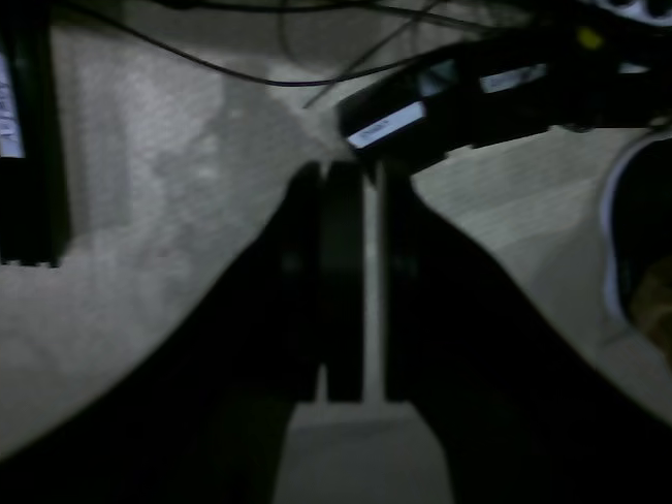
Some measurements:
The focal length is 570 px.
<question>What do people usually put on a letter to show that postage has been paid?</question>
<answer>A postage stamp</answer>
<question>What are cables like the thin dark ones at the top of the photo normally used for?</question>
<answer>They are normally used to carry electrical power or data.</answer>
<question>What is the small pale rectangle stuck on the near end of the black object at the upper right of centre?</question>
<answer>It is a label with printing on it.</answer>
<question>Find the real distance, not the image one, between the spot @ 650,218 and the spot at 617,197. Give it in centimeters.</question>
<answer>around 5.3 cm</answer>
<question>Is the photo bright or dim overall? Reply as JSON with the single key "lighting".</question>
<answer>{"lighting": "dim"}</answer>
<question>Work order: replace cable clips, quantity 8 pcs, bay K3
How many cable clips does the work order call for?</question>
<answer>8 pcs</answer>
